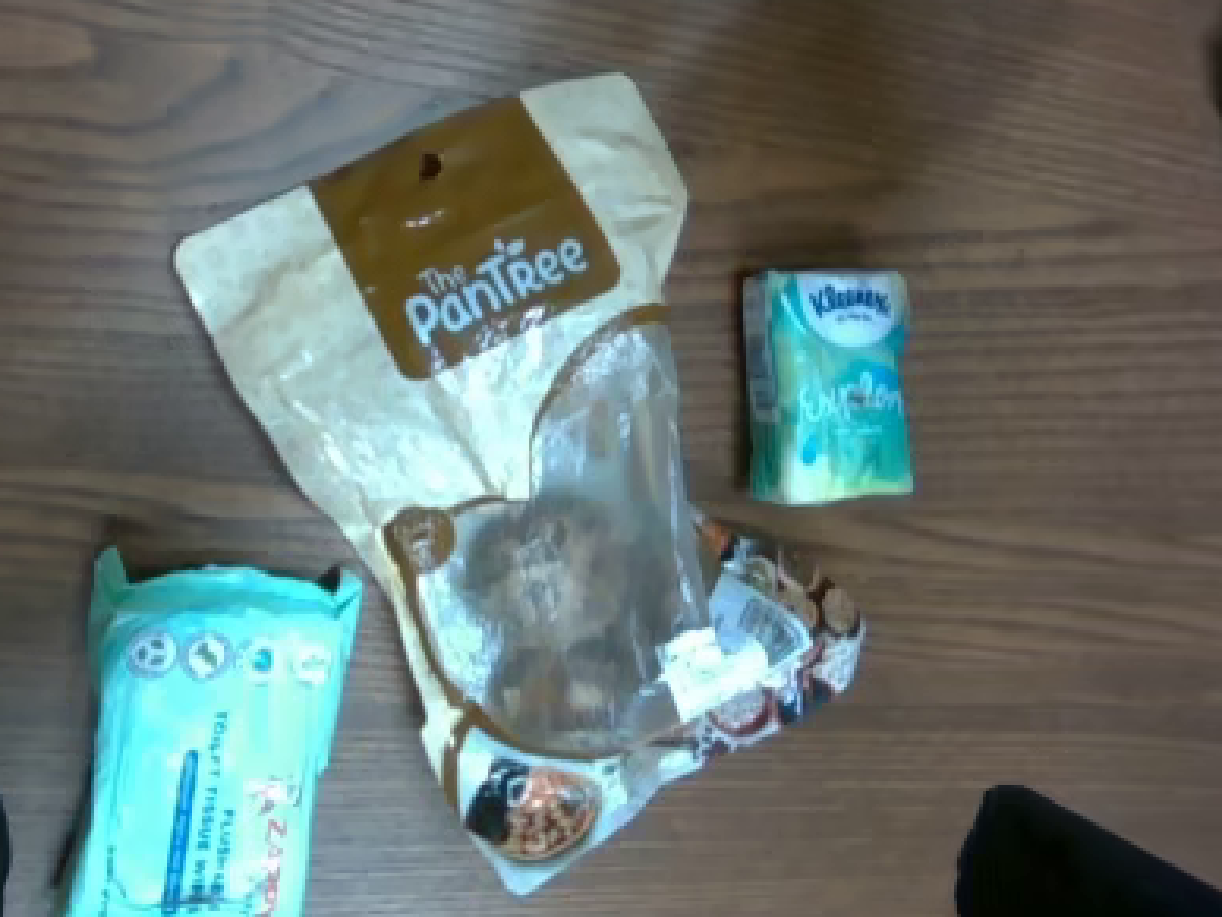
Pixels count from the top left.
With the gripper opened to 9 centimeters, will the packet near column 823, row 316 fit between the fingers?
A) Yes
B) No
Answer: A) Yes
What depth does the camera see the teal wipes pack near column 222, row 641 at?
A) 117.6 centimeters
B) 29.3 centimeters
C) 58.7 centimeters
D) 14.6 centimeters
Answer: B) 29.3 centimeters
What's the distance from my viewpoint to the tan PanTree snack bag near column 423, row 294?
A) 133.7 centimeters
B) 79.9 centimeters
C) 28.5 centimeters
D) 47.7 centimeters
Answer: C) 28.5 centimeters
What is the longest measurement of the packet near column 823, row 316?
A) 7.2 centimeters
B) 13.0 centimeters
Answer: A) 7.2 centimeters
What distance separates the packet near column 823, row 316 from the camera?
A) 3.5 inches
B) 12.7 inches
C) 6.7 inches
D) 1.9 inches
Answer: B) 12.7 inches
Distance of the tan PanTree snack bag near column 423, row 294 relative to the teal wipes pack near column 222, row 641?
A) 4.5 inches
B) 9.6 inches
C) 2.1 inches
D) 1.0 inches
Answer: A) 4.5 inches
